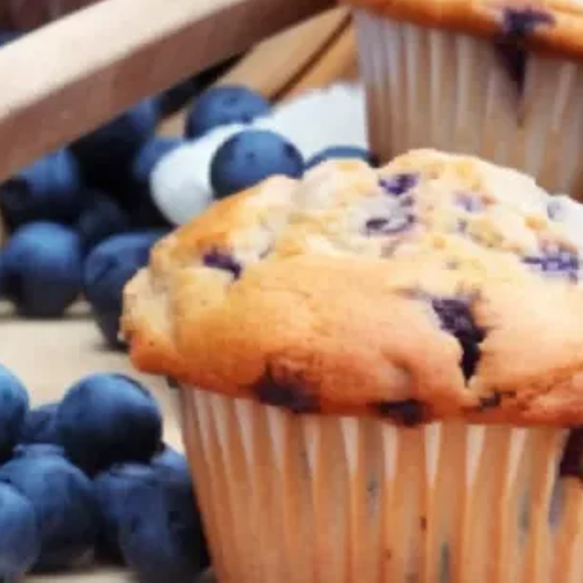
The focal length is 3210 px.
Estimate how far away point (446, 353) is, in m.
0.43
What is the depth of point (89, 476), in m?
0.48
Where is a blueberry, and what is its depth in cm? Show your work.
Position in the image: (57, 508)
Edges: (34, 455), (80, 561)
Span in pixels = √((80 − 34)² + (561 − 455)²) = 116 px
Physical span ≈ 1.7 cm
Depth = focal length × physical span ÷ span in pixels = 3210 × 1.7 ÷ 116 = 47.0 cm
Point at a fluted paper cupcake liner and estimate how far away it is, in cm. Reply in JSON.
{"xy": [491, 102], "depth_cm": 55.6}
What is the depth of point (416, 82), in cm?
56.6
